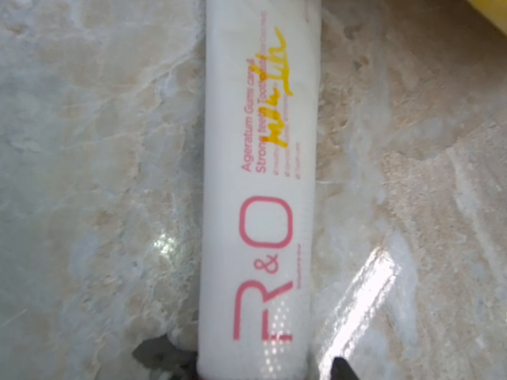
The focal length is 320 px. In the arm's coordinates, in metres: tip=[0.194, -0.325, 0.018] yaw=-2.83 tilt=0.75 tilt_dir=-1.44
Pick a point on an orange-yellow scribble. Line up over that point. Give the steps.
Orange-yellow scribble: pixel (278, 100)
Spot straight below the gripper: (267, 366)
Offset right in the image ≈ 0.001 m
Offset up in the image ≈ 0.075 m
Image right, in the arm's axes = (cos(yaw), sin(yaw)) = (cos(-2.83), sin(-2.83)) = (-0.952, -0.307)
Image up, in the arm's axes = (-sin(yaw), cos(yaw)) = (0.307, -0.952)
Move = offset right × image right + offset up × image up = 0.001 × (-0.952, -0.307) + 0.075 × (0.307, -0.952) = (0.022, -0.072) m
New position = tip + move = (0.194, -0.325) + (0.022, -0.072) = (0.216, -0.397) m
Distance to move = √(0.022² + (-0.072)²) = 0.075 m
Lined up to begin with (within 0.02 m)? 0.075 ≥ 0.02, so no
